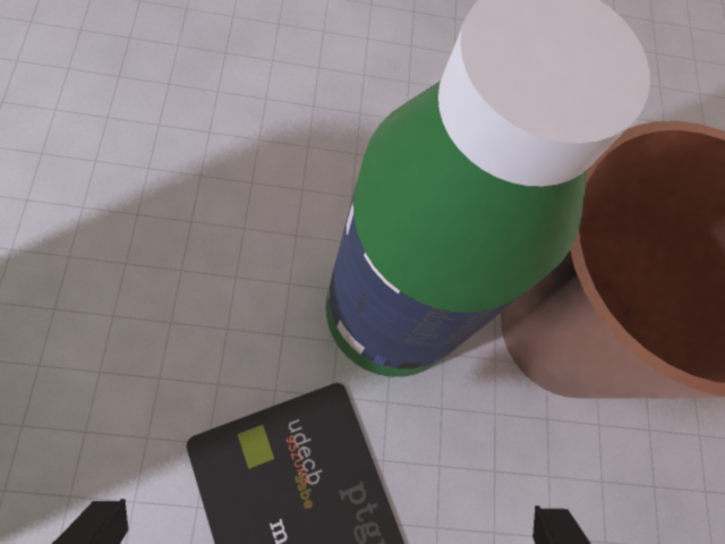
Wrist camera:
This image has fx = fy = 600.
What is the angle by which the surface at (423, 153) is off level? 67 degrees
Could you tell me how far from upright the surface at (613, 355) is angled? 8 degrees
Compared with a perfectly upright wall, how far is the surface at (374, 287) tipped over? 0 degrees
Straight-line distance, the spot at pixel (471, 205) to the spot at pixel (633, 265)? 13.3 centimeters
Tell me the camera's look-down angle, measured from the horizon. 68 degrees
